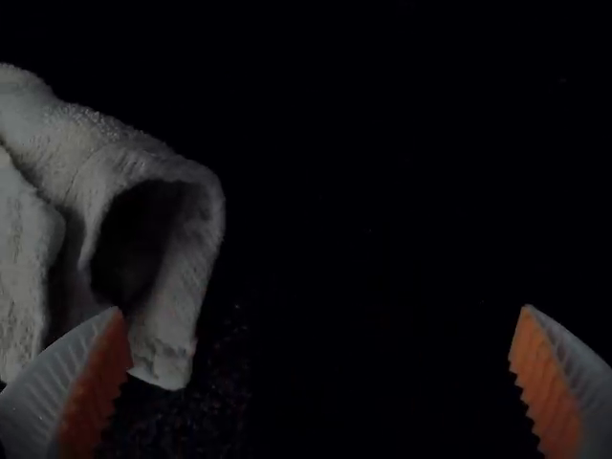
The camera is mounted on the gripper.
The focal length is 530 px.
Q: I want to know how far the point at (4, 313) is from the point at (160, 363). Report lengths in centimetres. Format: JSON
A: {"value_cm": 5}
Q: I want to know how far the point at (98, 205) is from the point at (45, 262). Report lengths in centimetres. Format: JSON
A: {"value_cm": 2}
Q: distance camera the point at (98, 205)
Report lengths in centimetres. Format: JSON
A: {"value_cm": 12}
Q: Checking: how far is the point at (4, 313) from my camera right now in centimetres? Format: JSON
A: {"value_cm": 13}
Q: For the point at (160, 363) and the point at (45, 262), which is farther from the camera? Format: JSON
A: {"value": "point at (160, 363)"}
